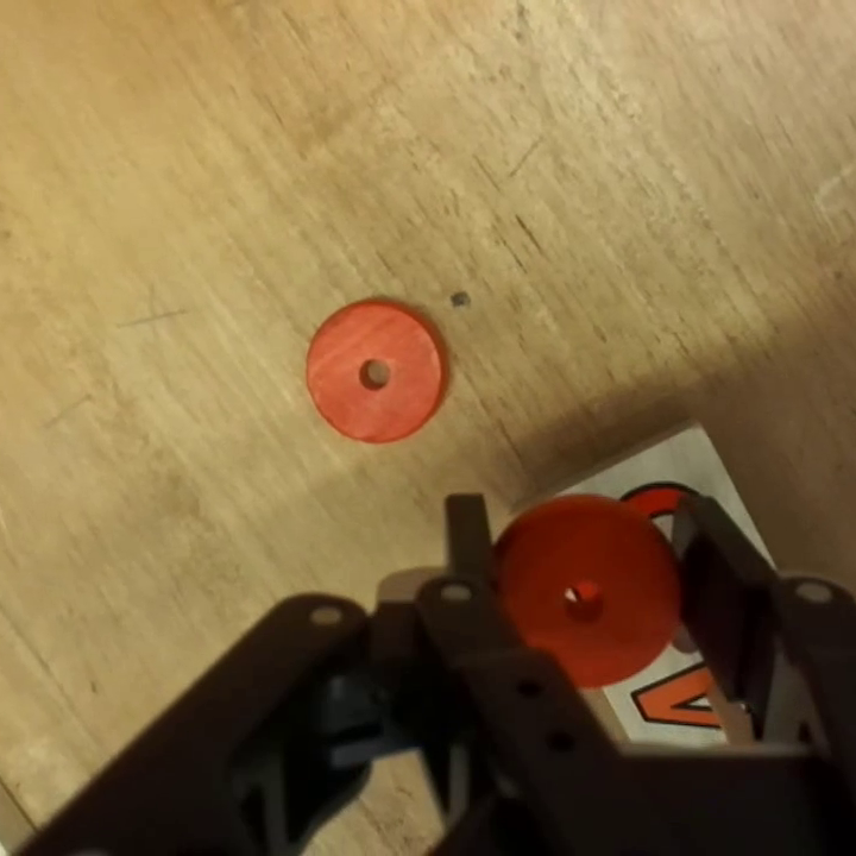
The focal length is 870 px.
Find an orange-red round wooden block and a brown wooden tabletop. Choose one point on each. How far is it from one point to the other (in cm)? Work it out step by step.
Orange-red round wooden block: pixel (595, 551), depth ≈ 15.8 cm
Brown wooden tabletop: pixel (137, 178), depth ≈ 23.2 cm
Offset across the image ≈ 14.0 cm
Depth offset = 23.2 - 15.8 = 7.4 cm
Total distance = sqrt(offset across the image^2 + depth offset^2) = sqrt(14.0^2 + 7.4^2) = 15.8 cm
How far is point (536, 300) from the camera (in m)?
0.225
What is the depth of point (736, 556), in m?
0.139
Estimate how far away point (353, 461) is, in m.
0.238
